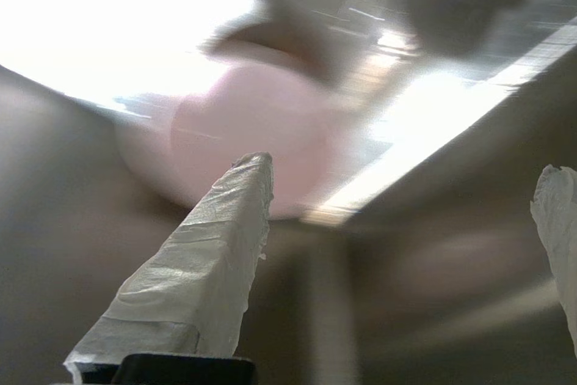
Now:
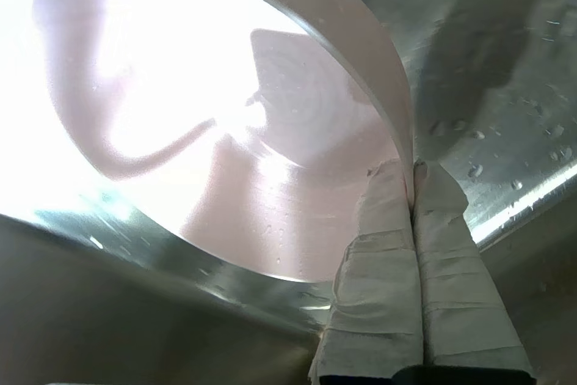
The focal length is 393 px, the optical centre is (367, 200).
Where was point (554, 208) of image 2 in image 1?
[540, 85]
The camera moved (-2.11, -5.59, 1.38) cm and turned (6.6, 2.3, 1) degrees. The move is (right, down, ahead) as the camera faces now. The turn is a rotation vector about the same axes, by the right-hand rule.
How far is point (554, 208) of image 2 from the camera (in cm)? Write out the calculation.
Match in image 1: (540, 85)
Lens distortion: small
Corrected for the turn = (540, 85) rotated by (-6.6, -2.3, -1) degrees = (516, 131)
Disparity in y = 131 - 208 = -77 px
Pixels from centre = 131 - 200 = -69 px
Depth = (focal length * move down - pixels from centre * move ahead) / disparity = (393 * (-5.59) - (-69) * 1.38) / (-77) = (-2196.87 - (-95.22)) / (-77) = -2101.65 / (-77) = 27.3 cm
